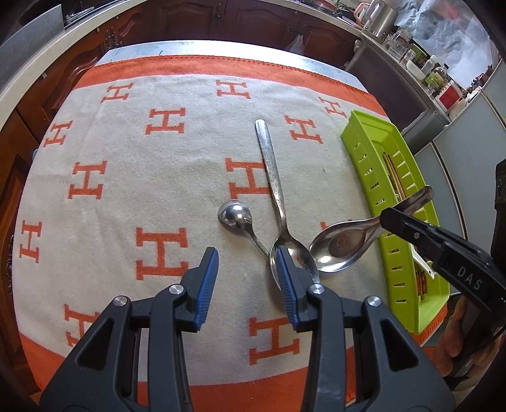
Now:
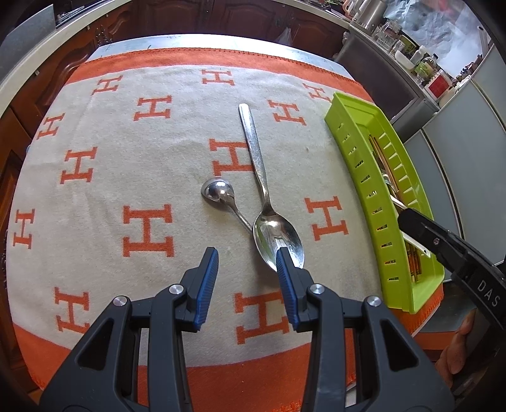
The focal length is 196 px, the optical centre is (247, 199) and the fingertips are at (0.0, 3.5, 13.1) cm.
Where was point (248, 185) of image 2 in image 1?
[265, 209]
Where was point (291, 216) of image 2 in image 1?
[307, 241]
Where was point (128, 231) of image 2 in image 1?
[142, 255]
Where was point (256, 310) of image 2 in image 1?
[269, 333]
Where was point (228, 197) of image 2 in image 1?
[245, 222]
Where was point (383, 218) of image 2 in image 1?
[395, 241]
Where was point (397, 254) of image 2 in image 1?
[406, 277]
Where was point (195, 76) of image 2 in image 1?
[209, 87]
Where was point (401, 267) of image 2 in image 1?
[409, 290]
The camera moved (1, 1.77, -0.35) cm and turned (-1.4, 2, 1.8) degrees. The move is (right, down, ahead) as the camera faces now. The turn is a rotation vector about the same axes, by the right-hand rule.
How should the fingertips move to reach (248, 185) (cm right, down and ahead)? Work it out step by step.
Same point in image 1: (265, 209)
Lens distortion: small
With the camera's turn undone = (265, 209) rotated by (1.4, -2, -1.8) degrees = (258, 204)
Disparity in y = 204 - 185 = 19 px
Pixels from centre = 204 - 199 = 5 px
Depth = (focal length · move down - pixels from centre · move ahead) / disparity = (196 · 1.77 - 5 · (-0.35)) / 19 = (346.92 - (-1.75)) / 19 = 348.67 / 19 = 18.4 cm
Right of the camera = (x - centre x) · depth / focal length = (248 - 247) · 18.4 / 196 = 0.1 cm
Down from the camera = (y - centre y) · depth / focal length = (185 - 199) · 18.4 / 196 = -1.3 cm
From the fingertips = (right, down, depth) - fingertips = (0.1, -1.3, 18.4) - (0.0, 3.5, 13.1) = (0.1, -4.8, 5.3) cm
Would the fingertips close on that exact spot? no
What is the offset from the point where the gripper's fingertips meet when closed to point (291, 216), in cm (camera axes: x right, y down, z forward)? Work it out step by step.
Same point in image 1: (307, 241)
Lens distortion: too large to triangulate
Estimated depth ≈ 18.3 cm
Right of the camera = (x - centre x) · depth / focal length = (291 - 247) · 18.3 / 196 = 4.1 cm
Down from the camera = (y - centre y) · depth / focal length = (216 - 199) · 18.3 / 196 = 1.6 cm
From the fingertips = (right, down, depth) - fingertips = (4.1, 1.6, 18.3) - (0.0, 3.5, 13.1) = (4.1, -1.9, 5.2) cm
Would the fingertips close on that exact spot? no
